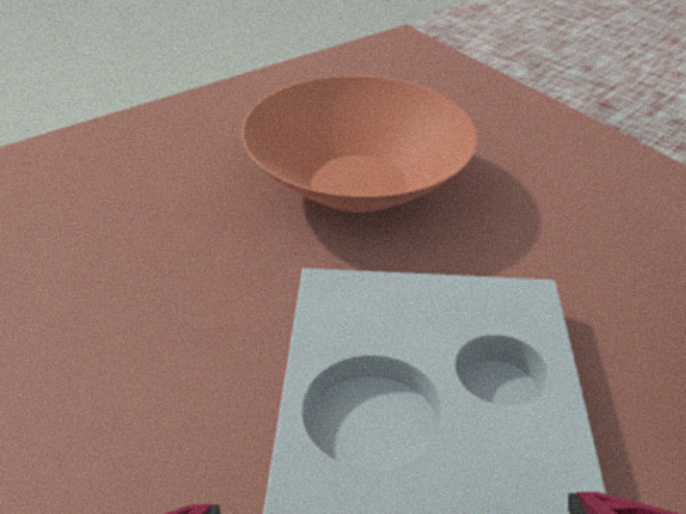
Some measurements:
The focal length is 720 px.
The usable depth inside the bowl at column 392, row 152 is 3 centimetres.
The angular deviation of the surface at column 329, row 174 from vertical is 90°.
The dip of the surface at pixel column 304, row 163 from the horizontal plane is 40°.
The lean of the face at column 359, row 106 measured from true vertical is 45°.
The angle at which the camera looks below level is 40°.
